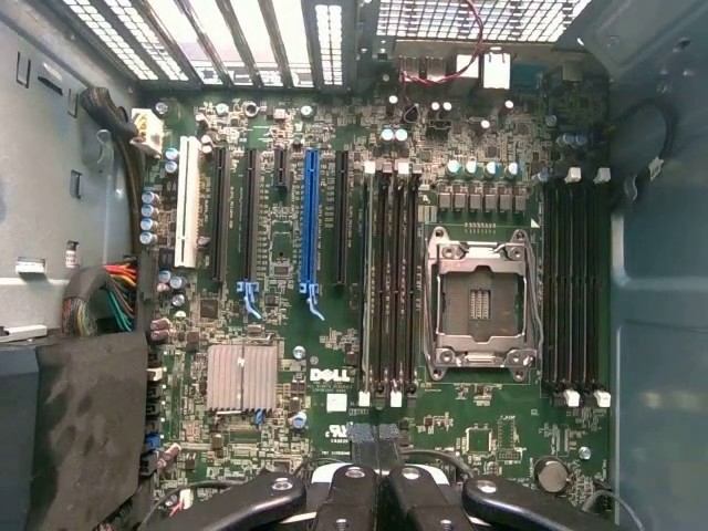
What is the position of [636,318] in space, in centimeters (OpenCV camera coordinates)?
(18.1, 3.0, 27.5)

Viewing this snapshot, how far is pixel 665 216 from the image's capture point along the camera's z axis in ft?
0.84

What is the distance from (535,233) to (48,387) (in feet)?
0.96

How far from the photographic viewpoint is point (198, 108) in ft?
0.99

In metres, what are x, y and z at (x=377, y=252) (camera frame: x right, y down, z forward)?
(0.017, -0.012, 0.298)

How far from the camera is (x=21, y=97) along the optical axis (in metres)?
0.20

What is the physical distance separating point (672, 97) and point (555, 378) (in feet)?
0.61

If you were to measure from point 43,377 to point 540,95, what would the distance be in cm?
33.7

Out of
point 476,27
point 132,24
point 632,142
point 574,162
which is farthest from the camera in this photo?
point 574,162

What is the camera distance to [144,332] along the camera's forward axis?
0.892ft

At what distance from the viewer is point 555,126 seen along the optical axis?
0.31m

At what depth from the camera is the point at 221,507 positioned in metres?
0.08

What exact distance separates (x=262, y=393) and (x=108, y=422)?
92mm

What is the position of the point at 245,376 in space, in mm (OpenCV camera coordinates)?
(-71, 70, 287)

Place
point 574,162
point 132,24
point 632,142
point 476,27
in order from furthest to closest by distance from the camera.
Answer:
point 574,162, point 632,142, point 476,27, point 132,24

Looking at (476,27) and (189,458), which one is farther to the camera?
(189,458)

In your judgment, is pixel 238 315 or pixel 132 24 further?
pixel 238 315

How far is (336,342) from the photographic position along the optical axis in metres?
0.30

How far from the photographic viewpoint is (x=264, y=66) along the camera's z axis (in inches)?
10.71

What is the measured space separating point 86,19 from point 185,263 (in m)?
0.14

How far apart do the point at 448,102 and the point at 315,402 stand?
22.2 centimetres

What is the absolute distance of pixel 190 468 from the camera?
290 millimetres

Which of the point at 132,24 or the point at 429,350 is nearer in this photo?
the point at 132,24
